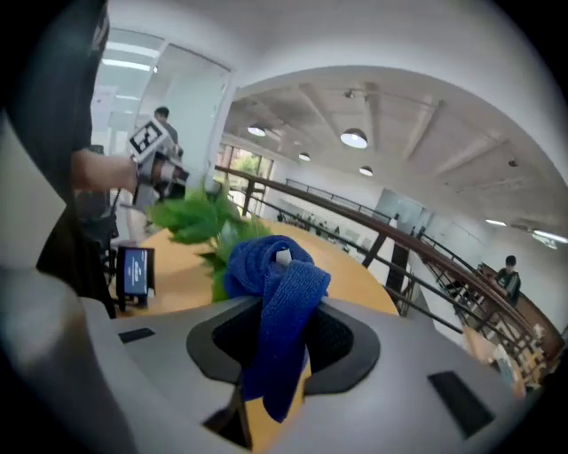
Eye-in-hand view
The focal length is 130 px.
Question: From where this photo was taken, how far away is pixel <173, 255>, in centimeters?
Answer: 37.0 centimeters.

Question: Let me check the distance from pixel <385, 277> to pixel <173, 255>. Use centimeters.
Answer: 375.5 centimeters.

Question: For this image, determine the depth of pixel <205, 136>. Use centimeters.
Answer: 138.4 centimeters.

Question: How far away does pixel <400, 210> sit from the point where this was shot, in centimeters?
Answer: 499.8 centimeters.

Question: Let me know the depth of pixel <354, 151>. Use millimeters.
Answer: 5199 millimeters.

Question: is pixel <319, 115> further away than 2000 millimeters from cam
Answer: Yes.

